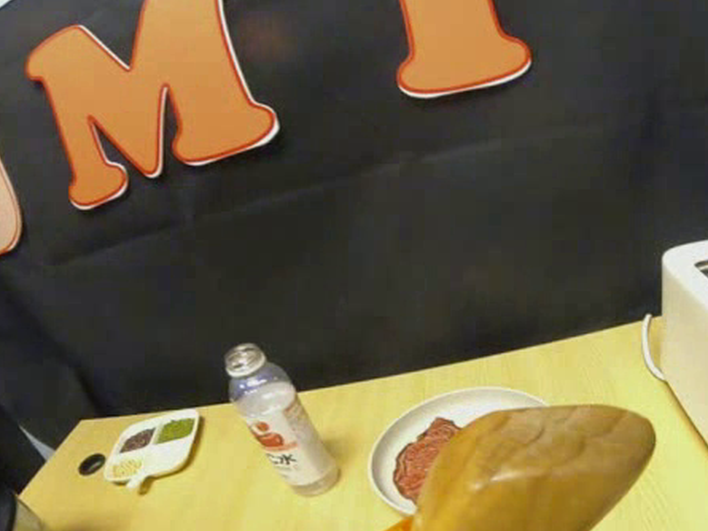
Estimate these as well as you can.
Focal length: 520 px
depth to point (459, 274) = 65 cm.
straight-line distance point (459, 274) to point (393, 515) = 35 cm.
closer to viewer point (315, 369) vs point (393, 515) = Point (393, 515).
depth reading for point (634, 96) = 52 cm.
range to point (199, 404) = 79 cm.
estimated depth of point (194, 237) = 69 cm.
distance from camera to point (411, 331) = 70 cm.
